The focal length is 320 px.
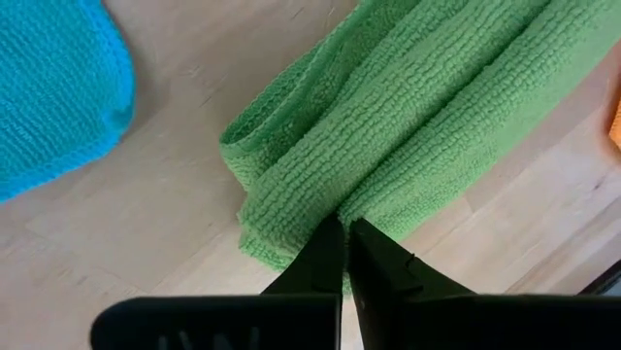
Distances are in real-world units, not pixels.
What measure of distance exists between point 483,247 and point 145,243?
0.185m

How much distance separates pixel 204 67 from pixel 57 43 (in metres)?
0.036

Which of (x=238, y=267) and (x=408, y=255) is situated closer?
(x=408, y=255)

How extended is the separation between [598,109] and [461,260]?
11.2 cm

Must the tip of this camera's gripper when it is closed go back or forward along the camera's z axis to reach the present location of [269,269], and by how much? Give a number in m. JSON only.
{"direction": "forward", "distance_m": 0.031}

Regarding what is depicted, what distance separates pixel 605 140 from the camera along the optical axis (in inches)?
7.38

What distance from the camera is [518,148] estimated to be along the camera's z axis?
16.3 cm

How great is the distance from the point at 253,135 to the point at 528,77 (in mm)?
97

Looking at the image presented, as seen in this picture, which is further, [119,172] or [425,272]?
[119,172]

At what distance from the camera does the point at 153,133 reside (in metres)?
0.099

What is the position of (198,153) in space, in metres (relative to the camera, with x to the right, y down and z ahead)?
(-0.039, -0.008, 0.106)

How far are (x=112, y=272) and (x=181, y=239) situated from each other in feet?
0.089

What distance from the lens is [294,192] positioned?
0.102 m

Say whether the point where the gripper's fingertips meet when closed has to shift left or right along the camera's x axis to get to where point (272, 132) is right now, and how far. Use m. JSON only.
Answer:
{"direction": "left", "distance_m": 0.024}

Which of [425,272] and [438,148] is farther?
[438,148]

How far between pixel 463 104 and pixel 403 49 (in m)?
0.029

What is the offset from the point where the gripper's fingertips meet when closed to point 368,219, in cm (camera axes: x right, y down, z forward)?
(0.9, -0.4, 0.1)

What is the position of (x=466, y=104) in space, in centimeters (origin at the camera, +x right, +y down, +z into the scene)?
(5.4, -2.6, 11.0)

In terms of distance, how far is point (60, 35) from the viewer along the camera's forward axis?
0.079 m

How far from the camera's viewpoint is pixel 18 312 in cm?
10.9

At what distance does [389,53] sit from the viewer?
109mm

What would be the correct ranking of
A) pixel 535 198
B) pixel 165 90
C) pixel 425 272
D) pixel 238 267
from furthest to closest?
1. pixel 535 198
2. pixel 238 267
3. pixel 165 90
4. pixel 425 272

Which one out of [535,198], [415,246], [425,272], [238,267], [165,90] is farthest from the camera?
[535,198]

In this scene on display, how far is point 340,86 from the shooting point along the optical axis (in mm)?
110

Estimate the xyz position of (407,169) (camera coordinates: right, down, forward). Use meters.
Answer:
(0.033, -0.003, 0.111)

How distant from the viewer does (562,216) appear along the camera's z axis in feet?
0.687

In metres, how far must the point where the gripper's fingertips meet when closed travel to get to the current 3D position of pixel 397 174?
0.028
